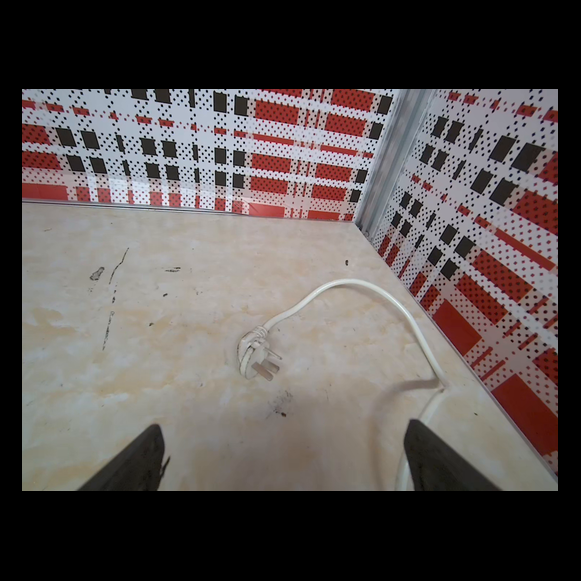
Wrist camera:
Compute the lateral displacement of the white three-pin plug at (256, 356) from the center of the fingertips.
17 mm left

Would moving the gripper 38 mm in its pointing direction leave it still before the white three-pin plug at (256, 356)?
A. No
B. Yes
B

